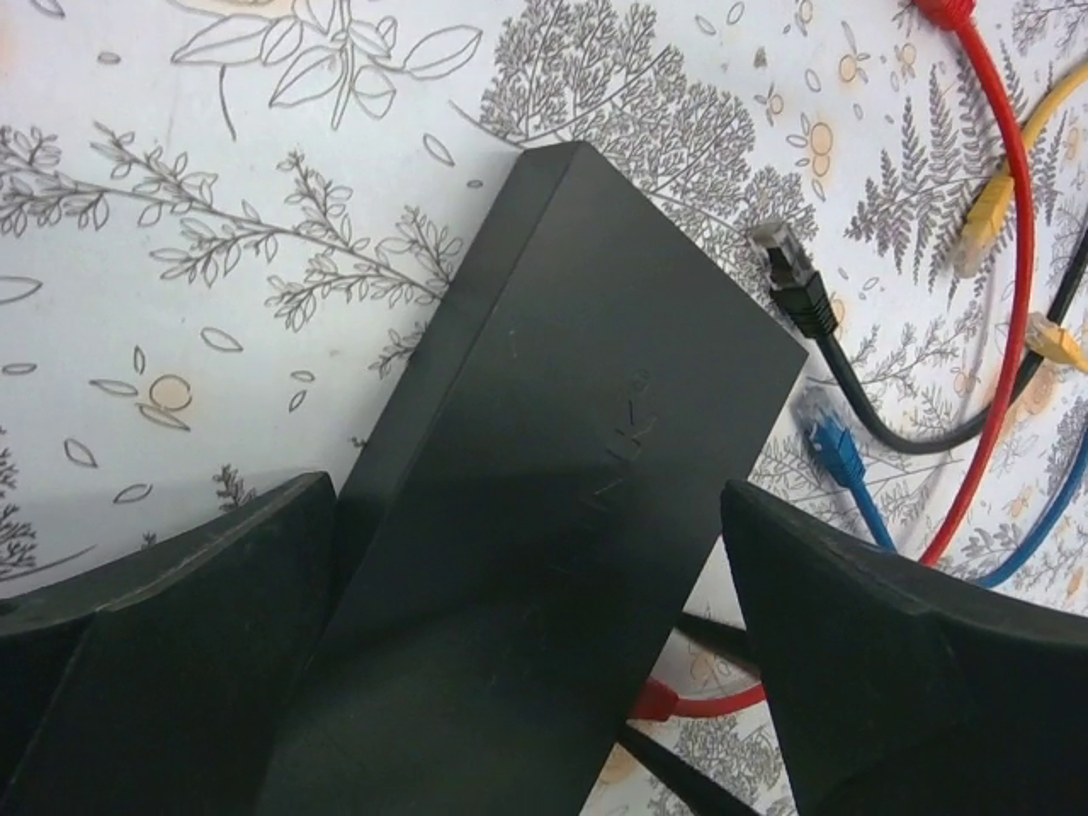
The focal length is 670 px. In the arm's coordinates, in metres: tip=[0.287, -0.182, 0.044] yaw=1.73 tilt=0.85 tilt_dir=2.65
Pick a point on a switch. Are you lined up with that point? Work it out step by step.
Switch: pixel (561, 512)
Spot straight below the gripper: (524, 494)
Error right in the image ~ 0.010 m
Error up in the image ~ -0.007 m
Image right, in the arm's axes = (cos(yaw), sin(yaw)) = (cos(1.73), sin(1.73)) = (-0.159, 0.987)
Image up, in the arm's axes = (-sin(yaw), cos(yaw)) = (-0.987, -0.159)
Move = error right * image right + error up * image up = 0.010 * (-0.159, 0.987) + (-0.007) * (-0.987, -0.159) = (0.005, 0.011) m
Target = tip + move = (0.287, -0.182) + (0.005, 0.011) = (0.292, -0.171) m
Distance to move = sqrt(0.005**2 + 0.011**2) = 0.012 m
Lined up (within 0.02 m)? 0.012 < 0.02, so yes
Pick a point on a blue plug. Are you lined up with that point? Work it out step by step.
Blue plug: pixel (833, 449)
Spot straight below the gripper: (524, 494)
Error right in the image ~ 0.141 m
Error up in the image ~ -0.016 m (as if seen from straight overhead; perspective puts the point's pixel above the landing spot)
Image right, in the arm's axes = (cos(yaw), sin(yaw)) = (cos(1.73), sin(1.73)) = (-0.159, 0.987)
Image up, in the arm's axes = (-sin(yaw), cos(yaw)) = (-0.987, -0.159)
Move = error right * image right + error up * image up = 0.141 * (-0.159, 0.987) + (-0.016) * (-0.987, -0.159) = (-0.007, 0.142) m
Target = tip + move = (0.287, -0.182) + (-0.007, 0.142) = (0.280, -0.040) m
Distance to move = sqrt((-0.007)**2 + 0.142**2) = 0.142 m
Lined up (within 0.02 m)? 0.142 >= 0.02, so no
